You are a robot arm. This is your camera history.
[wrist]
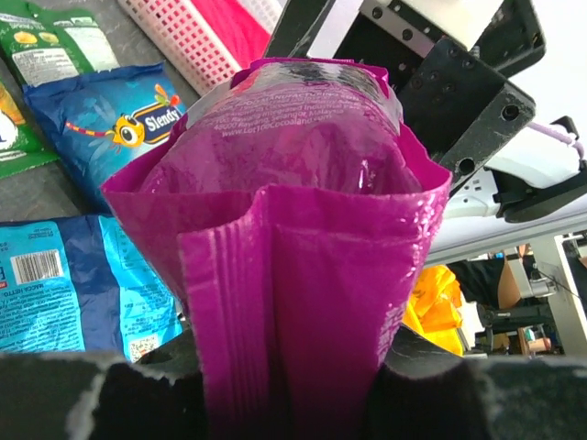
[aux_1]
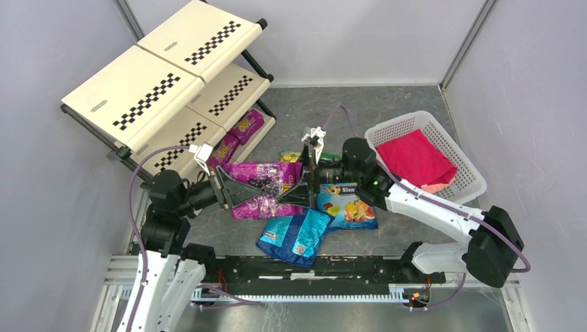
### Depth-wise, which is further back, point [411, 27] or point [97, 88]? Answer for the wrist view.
point [97, 88]

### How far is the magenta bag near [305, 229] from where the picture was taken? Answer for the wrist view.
60 millimetres

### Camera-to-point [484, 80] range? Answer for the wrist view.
199 millimetres

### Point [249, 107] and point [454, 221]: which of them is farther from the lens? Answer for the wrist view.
point [454, 221]

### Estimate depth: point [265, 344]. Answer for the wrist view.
64 millimetres

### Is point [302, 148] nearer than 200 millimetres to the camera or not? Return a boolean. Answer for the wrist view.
true

